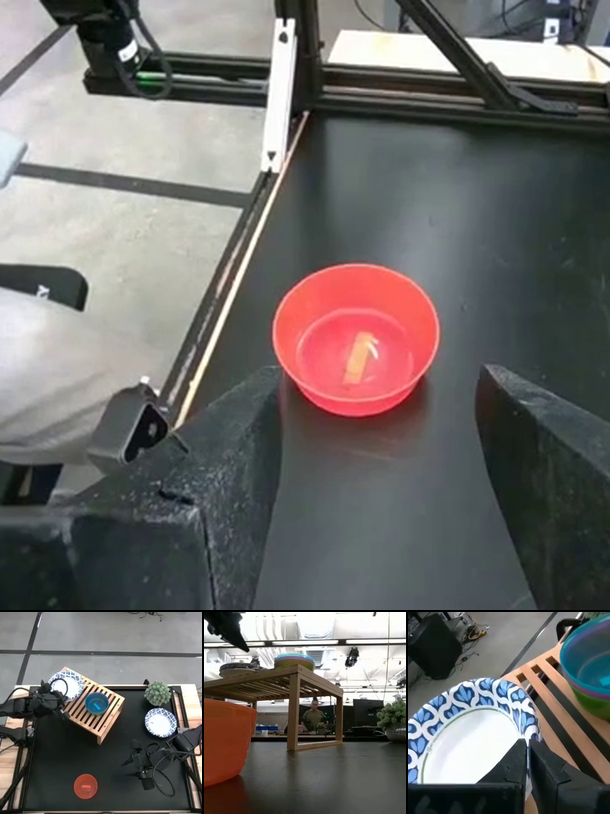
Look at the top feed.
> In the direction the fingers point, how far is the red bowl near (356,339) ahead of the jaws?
30.8cm forward.
